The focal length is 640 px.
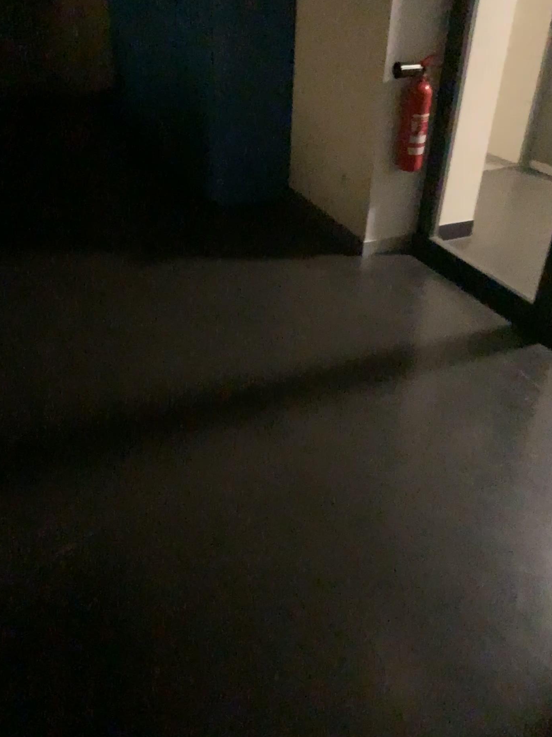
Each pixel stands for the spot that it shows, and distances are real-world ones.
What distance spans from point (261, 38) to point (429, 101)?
1.07 metres

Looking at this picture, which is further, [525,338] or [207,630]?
[525,338]

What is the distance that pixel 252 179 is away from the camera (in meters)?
3.90

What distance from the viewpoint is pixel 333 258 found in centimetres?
335

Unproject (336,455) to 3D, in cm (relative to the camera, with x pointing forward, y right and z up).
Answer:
(209, 20, -28)

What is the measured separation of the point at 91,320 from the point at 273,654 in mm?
1703

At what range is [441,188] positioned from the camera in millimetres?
3237

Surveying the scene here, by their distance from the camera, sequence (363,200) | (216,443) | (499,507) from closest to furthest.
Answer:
(499,507) < (216,443) < (363,200)

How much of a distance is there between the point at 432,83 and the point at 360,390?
1.59 metres

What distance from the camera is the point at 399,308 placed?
2917mm

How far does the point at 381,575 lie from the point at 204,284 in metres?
1.76

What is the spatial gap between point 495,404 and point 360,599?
1009 millimetres

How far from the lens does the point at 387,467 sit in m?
2.05

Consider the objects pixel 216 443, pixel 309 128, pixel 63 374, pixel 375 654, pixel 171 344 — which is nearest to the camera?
pixel 375 654

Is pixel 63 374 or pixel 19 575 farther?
pixel 63 374

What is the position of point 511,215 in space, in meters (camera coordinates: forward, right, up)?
(3.92, 1.45, 0.94)

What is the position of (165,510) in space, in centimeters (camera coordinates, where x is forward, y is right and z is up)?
(188, -32, -41)

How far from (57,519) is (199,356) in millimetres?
909

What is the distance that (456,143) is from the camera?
3.16 meters

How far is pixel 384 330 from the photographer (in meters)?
2.76

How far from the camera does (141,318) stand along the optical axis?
279cm

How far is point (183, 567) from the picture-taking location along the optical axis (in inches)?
67.4

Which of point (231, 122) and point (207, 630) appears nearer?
point (207, 630)
